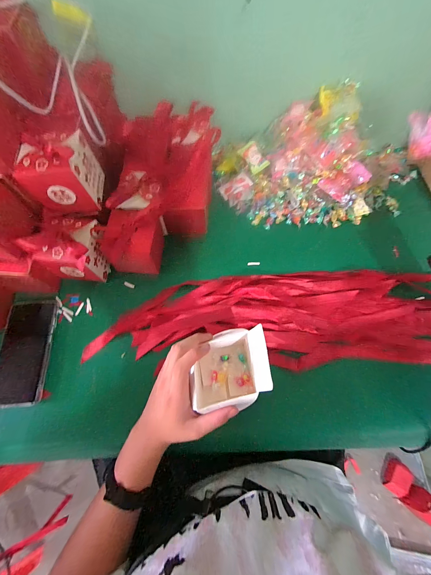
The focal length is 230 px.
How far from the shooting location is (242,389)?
0.366 metres

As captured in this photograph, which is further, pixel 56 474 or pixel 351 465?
pixel 351 465

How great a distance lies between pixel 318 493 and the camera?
0.372 metres

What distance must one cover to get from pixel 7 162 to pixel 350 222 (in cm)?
60.8

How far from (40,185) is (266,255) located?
0.417 meters

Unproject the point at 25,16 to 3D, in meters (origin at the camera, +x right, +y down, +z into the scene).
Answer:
(-0.274, -0.390, 0.336)

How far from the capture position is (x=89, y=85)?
0.377 m

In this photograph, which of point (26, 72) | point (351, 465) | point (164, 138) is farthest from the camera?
point (351, 465)

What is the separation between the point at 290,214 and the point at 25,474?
1.094 metres

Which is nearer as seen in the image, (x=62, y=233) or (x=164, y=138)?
(x=62, y=233)

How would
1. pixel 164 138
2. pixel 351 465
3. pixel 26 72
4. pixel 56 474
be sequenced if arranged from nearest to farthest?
pixel 26 72 → pixel 164 138 → pixel 56 474 → pixel 351 465

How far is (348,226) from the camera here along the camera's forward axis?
1.653ft

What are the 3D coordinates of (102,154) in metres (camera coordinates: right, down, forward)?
(-0.207, -0.243, 0.427)

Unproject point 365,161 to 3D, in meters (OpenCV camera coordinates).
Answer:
(0.316, -0.264, 0.489)

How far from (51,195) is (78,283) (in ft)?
0.507

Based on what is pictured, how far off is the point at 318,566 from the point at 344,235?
507mm

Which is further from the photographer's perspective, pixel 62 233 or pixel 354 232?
pixel 354 232

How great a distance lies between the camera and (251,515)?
10.91 inches

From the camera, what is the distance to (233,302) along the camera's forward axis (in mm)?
412

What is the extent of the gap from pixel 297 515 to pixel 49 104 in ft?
2.186

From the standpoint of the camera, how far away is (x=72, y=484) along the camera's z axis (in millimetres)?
897

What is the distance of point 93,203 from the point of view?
0.380 meters

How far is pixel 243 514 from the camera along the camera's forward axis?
10.95 inches
